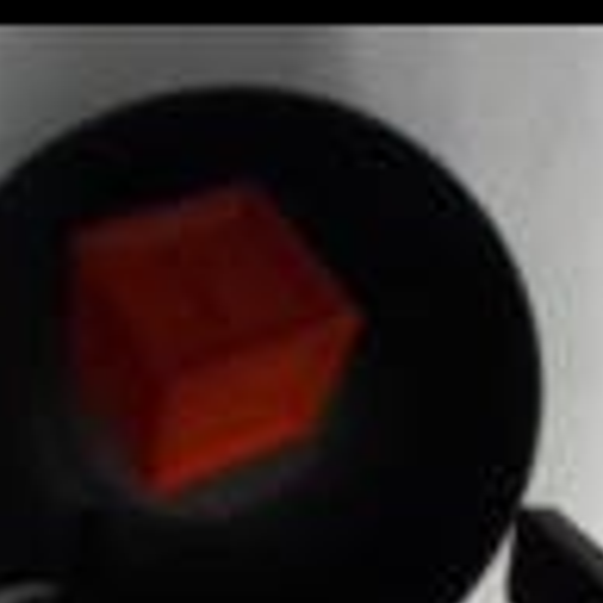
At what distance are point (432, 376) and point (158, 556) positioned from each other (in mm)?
112

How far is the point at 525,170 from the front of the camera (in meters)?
0.285

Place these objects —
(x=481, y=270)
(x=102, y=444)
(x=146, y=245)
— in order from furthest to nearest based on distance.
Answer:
(x=102, y=444) > (x=481, y=270) > (x=146, y=245)

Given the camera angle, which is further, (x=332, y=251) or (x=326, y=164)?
(x=332, y=251)

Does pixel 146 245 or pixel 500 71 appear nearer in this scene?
pixel 146 245

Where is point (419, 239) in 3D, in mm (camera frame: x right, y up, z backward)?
(33, 17, -231)

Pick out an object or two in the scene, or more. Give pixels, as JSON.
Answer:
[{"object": "cube", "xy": [214, 338]}]

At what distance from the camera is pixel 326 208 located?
0.784 feet

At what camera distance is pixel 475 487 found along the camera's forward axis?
9.40 inches

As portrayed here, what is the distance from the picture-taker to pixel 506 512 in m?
0.230

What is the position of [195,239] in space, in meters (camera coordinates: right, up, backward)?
(-0.029, 0.017, -0.207)

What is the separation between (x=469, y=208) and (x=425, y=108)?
0.236ft

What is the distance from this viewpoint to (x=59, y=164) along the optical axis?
0.583 feet

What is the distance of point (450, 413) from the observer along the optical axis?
0.813ft

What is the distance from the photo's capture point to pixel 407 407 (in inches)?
10.20

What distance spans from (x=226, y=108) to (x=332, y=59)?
0.086 meters

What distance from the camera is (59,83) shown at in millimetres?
240

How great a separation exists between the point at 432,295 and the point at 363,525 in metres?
0.082
